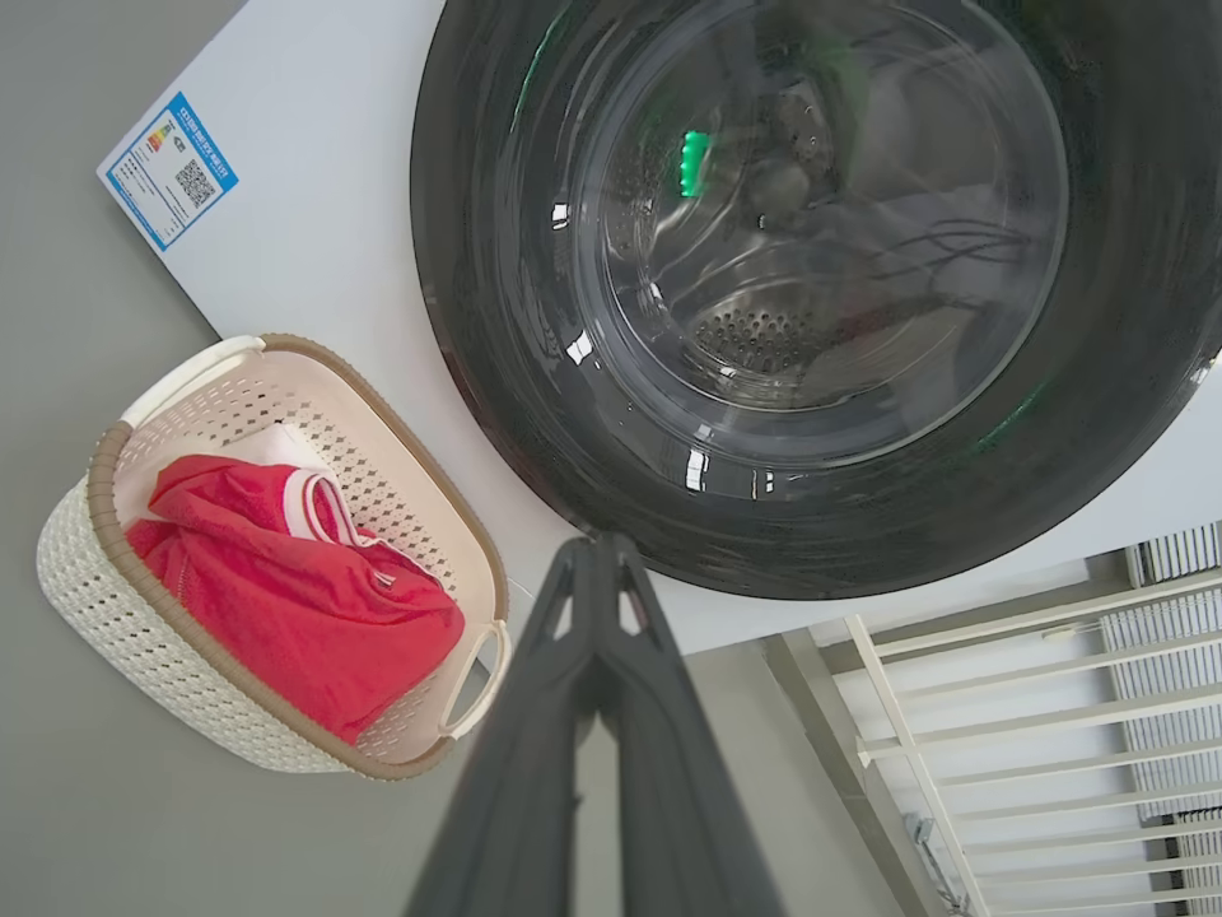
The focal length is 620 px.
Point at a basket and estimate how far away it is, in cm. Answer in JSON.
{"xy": [261, 380], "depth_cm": 42.8}
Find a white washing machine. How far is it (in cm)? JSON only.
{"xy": [606, 288], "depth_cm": 41.3}
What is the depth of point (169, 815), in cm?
36.5
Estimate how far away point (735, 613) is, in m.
0.51
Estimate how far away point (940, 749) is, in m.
1.55
